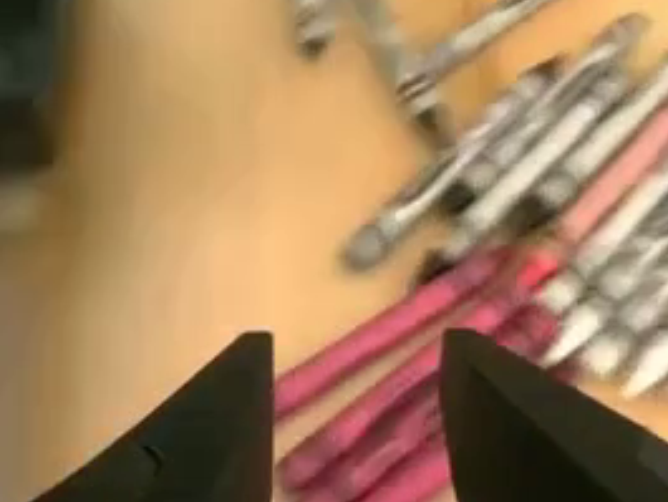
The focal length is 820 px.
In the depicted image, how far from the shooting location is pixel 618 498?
6.5 centimetres

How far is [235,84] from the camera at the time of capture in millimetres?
244

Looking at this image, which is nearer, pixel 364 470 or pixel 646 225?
pixel 364 470

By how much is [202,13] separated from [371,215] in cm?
8.9

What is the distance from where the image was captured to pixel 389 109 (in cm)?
24.2

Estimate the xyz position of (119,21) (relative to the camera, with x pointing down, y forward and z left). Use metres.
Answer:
(-0.073, 0.253, 0.068)

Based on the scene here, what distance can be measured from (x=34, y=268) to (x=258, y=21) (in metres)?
0.10

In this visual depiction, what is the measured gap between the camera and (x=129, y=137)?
0.23m

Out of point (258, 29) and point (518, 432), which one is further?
point (258, 29)

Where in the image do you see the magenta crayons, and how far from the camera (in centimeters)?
(399, 493), 18.7 centimeters

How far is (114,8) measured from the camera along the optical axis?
25.6 centimetres

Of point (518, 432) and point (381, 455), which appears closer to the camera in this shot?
point (518, 432)

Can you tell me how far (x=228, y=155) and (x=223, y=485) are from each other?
0.17 meters

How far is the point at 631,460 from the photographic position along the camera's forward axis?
0.07 m

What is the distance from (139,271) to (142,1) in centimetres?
9.6

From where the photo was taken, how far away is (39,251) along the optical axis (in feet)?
0.71

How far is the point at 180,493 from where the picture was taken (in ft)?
0.21

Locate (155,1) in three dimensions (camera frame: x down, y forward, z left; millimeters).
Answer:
(-80, 258, 58)
